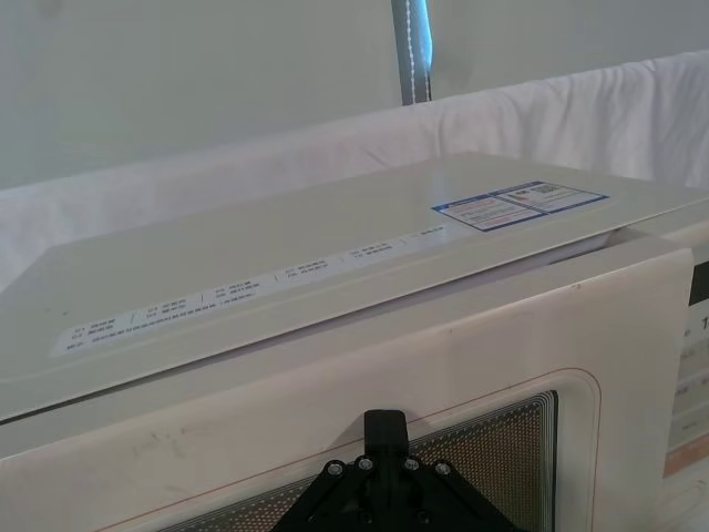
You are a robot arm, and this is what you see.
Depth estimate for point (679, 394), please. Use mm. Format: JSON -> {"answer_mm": 257}
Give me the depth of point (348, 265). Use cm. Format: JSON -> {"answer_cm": 23.7}
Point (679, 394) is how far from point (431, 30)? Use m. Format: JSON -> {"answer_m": 0.706}
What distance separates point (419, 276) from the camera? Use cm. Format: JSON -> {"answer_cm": 21.0}
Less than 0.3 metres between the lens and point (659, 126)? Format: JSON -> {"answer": false}
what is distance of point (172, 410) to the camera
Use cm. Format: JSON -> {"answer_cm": 16.2}
